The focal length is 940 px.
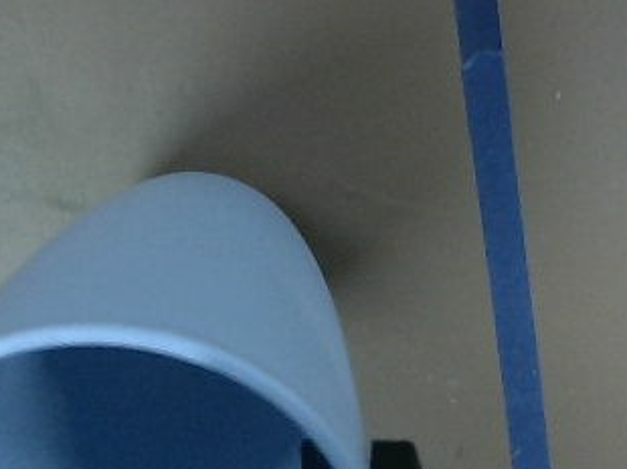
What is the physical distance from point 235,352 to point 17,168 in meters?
0.130

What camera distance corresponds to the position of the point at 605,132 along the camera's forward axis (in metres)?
0.225

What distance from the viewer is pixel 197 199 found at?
198 millimetres

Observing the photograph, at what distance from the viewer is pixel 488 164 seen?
229 millimetres

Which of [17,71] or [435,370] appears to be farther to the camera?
[435,370]

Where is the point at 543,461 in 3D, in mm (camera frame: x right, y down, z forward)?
(61, 60, 257)

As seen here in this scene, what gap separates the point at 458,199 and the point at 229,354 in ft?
0.394

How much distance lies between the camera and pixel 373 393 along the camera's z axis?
0.251 meters

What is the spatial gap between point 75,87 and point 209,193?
0.049m

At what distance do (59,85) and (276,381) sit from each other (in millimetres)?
129

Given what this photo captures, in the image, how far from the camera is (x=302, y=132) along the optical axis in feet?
0.746

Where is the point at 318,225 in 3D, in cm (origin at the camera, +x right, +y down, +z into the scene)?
(0.1, -0.2, 23.5)

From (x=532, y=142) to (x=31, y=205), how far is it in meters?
0.125

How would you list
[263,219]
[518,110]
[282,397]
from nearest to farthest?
[282,397], [263,219], [518,110]

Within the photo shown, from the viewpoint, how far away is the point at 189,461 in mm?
203

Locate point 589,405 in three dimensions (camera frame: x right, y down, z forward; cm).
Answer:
(7.1, 4.4, 25.0)

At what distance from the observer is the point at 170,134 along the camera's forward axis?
22.9cm

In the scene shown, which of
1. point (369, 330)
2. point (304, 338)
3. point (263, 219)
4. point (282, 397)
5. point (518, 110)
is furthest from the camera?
point (369, 330)

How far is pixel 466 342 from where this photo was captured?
0.804ft

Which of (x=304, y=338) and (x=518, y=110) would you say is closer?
(x=304, y=338)

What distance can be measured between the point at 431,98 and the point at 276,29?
1.60 inches

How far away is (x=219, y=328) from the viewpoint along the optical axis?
13.0 centimetres

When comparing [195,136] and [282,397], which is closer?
[282,397]
